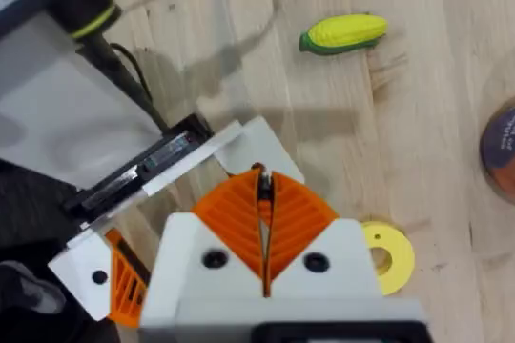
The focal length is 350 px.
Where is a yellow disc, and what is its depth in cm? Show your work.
Location: (385, 237)
Edges: (382, 222), (402, 286)
Size in the image = √((402 − 382)² + (286 − 222)²) = 67 px
Actual size ≈ 8.2 cm
Depth = focal length × actual size / size in the image = 350 × 8.2 / 67 = 42.8 cm
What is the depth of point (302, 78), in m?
0.390
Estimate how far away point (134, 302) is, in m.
0.248
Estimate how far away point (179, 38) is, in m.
0.385
